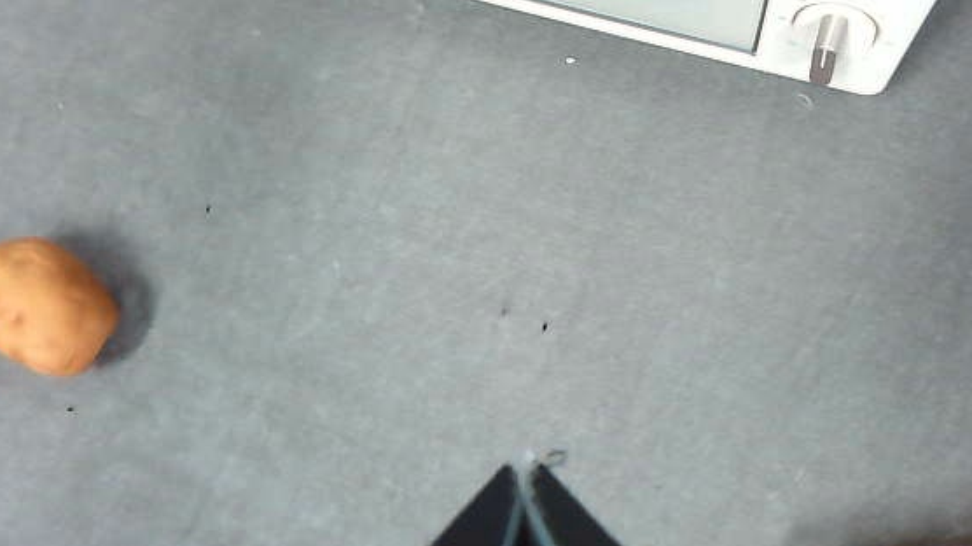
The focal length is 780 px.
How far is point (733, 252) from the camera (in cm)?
42.2
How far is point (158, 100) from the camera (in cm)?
48.5
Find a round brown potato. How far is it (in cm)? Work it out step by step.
Pixel: (48, 315)
Opposite edges: (4, 354), (71, 254)
Size in the image = √((71 - 4)² + (354 - 254)²) = 120 px
True size ≈ 6.3 cm
Distance from the camera = focal length × true size / size in the image = 780 × 6.3 / 120 = 41.0 cm
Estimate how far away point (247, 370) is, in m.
0.449
